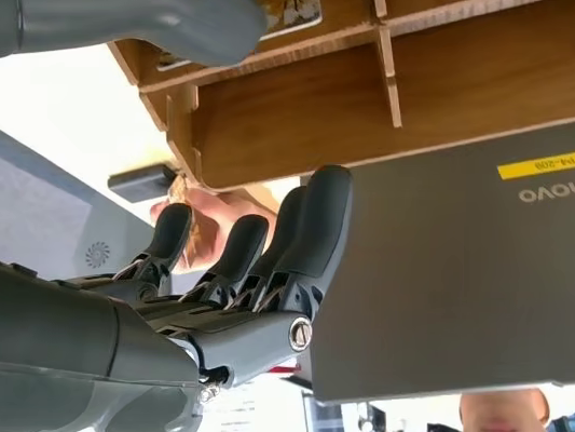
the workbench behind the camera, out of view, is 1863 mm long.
Looking at this photo, is pixel x=504, y=269 or pixel x=573, y=106 farther from where the picture was taken?
Answer: pixel x=504, y=269
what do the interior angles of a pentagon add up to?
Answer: the interior angles of a pentagon add up to 540 degrees.
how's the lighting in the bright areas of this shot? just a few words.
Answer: overexposed and washed out in places
Need the closer of pixel x=28, y=211 and the spot at x=453, y=88 to the camera.
Answer: the spot at x=453, y=88
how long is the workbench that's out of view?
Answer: the workbench is 1863 mm long.
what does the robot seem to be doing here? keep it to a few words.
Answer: maybe reaching toward a person's hand
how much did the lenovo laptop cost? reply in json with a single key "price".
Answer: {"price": "can't tell from the photo"}
